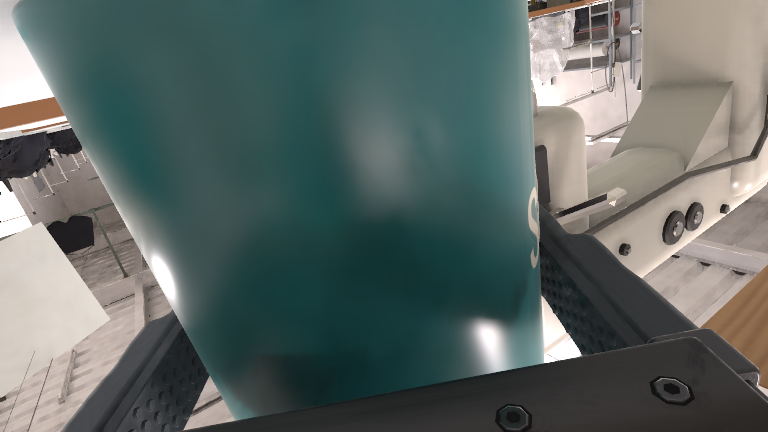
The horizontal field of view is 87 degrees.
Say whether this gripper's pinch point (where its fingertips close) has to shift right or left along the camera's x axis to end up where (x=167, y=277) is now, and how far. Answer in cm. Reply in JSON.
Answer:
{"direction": "left", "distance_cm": 3.8}

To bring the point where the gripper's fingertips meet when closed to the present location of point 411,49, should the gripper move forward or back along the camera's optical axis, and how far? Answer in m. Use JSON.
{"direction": "back", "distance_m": 0.093}

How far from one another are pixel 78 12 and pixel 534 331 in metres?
0.111

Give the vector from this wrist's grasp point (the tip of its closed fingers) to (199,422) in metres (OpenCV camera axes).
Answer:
(-1.862, 2.074, 3.985)

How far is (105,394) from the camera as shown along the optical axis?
3.80 inches

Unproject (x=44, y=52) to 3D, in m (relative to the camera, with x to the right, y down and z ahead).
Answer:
(-0.053, -0.025, 0.063)

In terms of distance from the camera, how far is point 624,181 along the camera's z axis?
13.50 inches

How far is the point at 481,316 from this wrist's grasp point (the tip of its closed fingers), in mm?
72

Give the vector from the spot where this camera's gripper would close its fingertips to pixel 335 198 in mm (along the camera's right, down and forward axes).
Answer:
(-2, -19, -88)

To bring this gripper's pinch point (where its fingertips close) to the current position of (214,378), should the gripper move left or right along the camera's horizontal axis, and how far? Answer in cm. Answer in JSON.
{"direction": "left", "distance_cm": 3.6}

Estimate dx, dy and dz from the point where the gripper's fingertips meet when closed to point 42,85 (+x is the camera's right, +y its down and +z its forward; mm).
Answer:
(-204, -96, 99)

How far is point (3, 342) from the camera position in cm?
249.6

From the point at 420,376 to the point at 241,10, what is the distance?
0.071 m

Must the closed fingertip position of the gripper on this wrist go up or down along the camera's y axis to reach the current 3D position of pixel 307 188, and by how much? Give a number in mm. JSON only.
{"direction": "up", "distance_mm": 20}

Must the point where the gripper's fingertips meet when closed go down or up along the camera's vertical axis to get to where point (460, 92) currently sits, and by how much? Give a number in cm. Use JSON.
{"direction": "up", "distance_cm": 3.6}

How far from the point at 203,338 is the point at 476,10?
0.271 ft

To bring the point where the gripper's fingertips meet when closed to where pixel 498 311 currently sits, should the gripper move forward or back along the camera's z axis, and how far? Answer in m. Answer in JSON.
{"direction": "back", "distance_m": 0.064}

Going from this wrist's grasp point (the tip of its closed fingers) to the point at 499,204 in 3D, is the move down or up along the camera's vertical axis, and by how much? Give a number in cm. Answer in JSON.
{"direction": "up", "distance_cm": 1.8}

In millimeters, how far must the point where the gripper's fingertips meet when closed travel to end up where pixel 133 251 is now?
11397

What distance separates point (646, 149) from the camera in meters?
0.396
